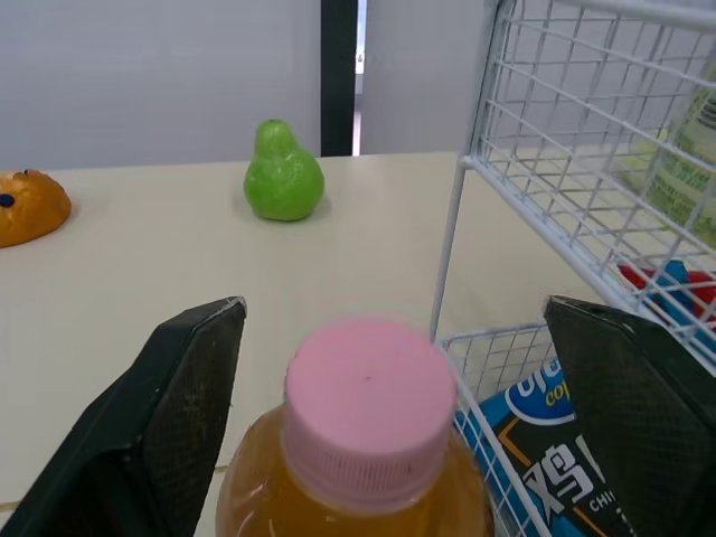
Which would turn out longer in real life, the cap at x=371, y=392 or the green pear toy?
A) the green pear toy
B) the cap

A

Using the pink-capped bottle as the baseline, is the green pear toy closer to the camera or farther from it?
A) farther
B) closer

A

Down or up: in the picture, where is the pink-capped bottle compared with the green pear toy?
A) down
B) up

A

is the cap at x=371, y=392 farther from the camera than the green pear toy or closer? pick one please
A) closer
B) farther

A

